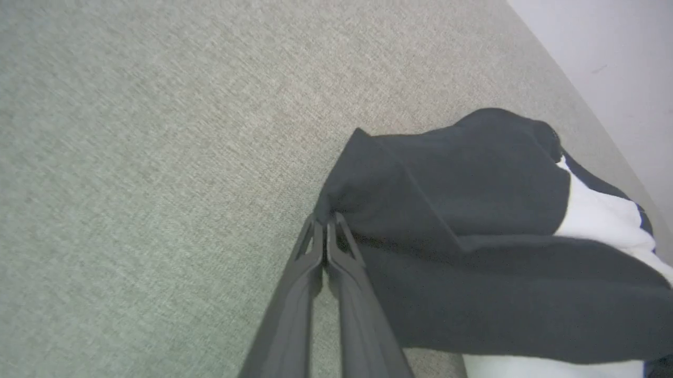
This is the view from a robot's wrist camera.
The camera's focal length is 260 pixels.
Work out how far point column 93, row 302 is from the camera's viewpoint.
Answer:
9.7 cm
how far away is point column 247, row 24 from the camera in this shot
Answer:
13.3 cm
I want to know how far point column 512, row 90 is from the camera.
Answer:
21.1 cm
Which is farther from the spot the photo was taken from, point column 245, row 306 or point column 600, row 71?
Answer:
point column 600, row 71
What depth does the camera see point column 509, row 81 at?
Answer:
21.3 cm
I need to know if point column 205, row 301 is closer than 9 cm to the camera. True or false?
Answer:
false
